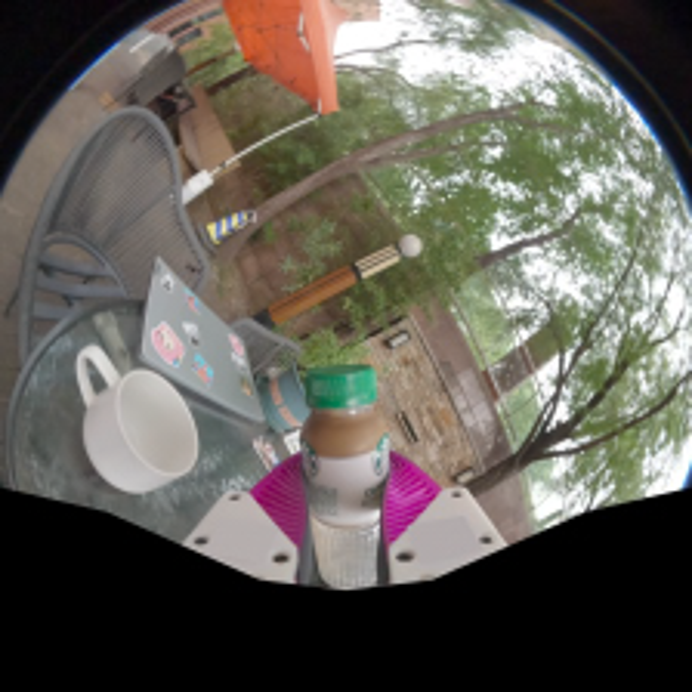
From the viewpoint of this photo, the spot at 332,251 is 8 feet away.
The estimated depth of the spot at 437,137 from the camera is 9 feet.
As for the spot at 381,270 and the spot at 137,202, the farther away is the spot at 381,270.
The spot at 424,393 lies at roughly 11 feet from the camera.
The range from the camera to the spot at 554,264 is 9 feet.
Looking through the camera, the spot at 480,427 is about 11 feet away.
